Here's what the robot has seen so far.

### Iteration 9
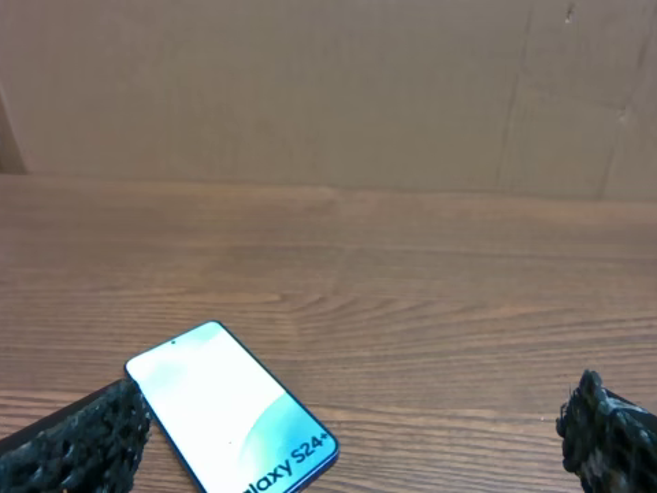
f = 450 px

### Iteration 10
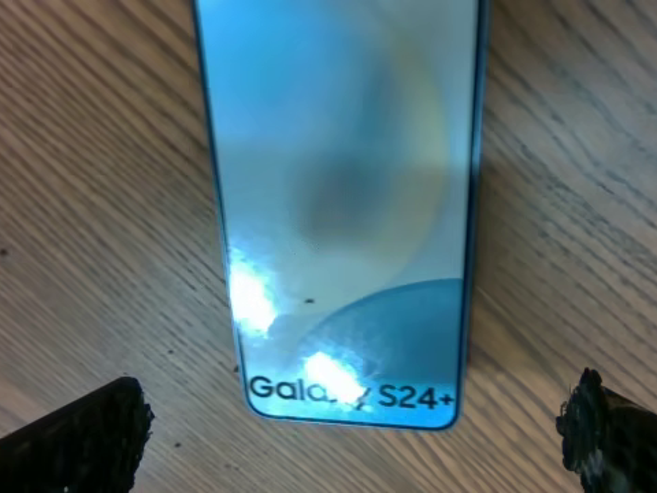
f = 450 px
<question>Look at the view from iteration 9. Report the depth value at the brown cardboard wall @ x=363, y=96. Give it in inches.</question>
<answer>~22.1 inches</answer>
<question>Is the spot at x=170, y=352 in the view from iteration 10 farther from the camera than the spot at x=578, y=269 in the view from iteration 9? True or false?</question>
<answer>false</answer>

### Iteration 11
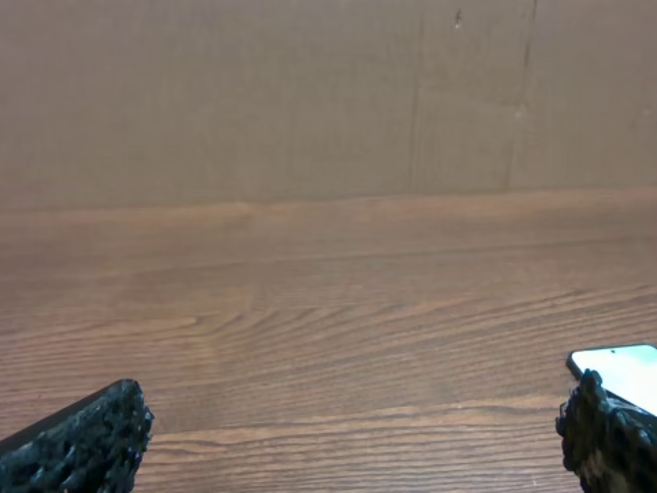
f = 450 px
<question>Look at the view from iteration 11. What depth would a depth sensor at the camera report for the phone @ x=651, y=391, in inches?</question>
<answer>~11.6 inches</answer>
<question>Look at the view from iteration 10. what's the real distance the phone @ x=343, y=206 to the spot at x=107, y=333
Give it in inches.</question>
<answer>~4.2 inches</answer>
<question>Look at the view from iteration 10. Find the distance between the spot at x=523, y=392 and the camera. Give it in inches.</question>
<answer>~5.8 inches</answer>
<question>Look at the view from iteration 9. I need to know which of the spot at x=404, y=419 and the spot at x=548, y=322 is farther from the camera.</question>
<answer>the spot at x=548, y=322</answer>
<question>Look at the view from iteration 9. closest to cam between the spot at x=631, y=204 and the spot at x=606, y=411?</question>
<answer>the spot at x=606, y=411</answer>
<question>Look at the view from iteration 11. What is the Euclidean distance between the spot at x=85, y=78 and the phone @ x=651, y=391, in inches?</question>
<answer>~25.4 inches</answer>
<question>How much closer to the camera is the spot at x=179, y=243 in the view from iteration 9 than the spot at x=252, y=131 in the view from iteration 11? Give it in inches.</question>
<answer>3.6 inches</answer>
